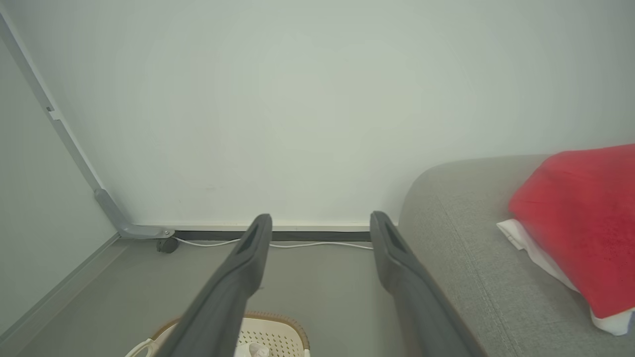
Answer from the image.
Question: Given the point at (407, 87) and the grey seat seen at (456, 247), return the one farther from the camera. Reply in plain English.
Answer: Farther: the point at (407, 87)

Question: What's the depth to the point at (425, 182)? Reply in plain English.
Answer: Close to 48.4 centimeters.

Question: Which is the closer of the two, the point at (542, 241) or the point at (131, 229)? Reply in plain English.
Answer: I'd say the point at (542, 241).

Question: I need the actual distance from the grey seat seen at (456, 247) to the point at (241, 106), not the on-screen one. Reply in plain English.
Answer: About 59.3 centimeters apart.

